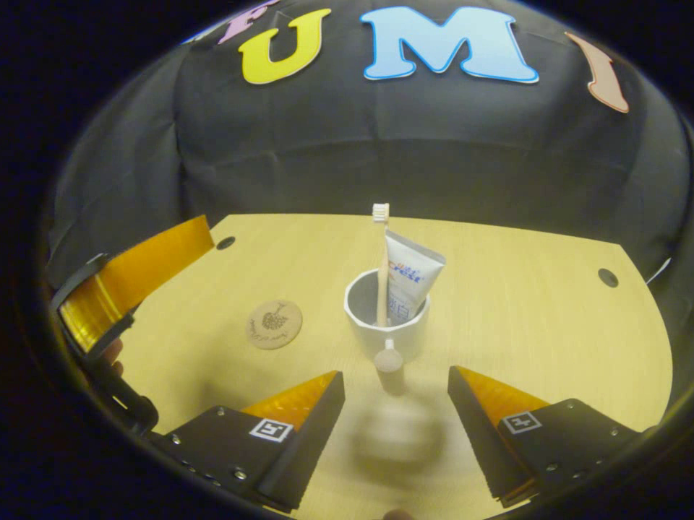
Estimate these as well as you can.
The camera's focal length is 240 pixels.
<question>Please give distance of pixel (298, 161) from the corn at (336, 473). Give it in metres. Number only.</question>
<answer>Corn not found</answer>
<question>How far back from the lens is the desk at (528, 317) in metres? Number only.</question>
<answer>0.237</answer>
<question>Where in the image can you see the coaster?</question>
<answer>(275, 324)</answer>
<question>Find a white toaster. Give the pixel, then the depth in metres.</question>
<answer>No white toaster visible</answer>
